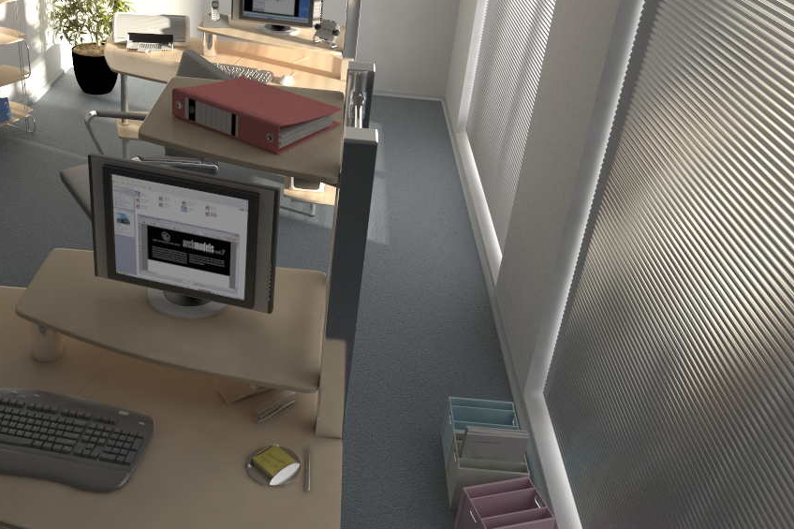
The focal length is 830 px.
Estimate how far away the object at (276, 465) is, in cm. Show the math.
Edges: (246, 465), (300, 465)
True span ≈ 13.2 cm
Apparent span = 300 - 246 = 54 px
Distance = focal length · true span / apparent span = 830 · 13.2 / 54 = 202.9 cm
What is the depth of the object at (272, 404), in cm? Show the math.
Edges: (254, 418), (295, 393)
True span ≈ 12.8 cm
Apparent span = √((295 - 254)² + (418 - 393)²) = 48 px
Distance = focal length · true span / apparent span = 830 · 12.8 / 48 = 221.3 cm
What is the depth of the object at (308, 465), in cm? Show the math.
Edges: (308, 444), (307, 492)
True span ≈ 11.7 cm
Apparent span = √((308 - 307)² + (492 - 444)²) = 48 px
Distance = focal length · true span / apparent span = 830 · 11.7 / 48 = 202.3 cm
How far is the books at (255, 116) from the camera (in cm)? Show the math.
Edges: (177, 87), (319, 132)
True span ≈ 36.2 cm
Apparent span = √((319 - 177)² + (132 - 87)²) = 149 px
Distance = focal length · true span / apparent span = 830 · 36.2 / 149 = 201.7 cm
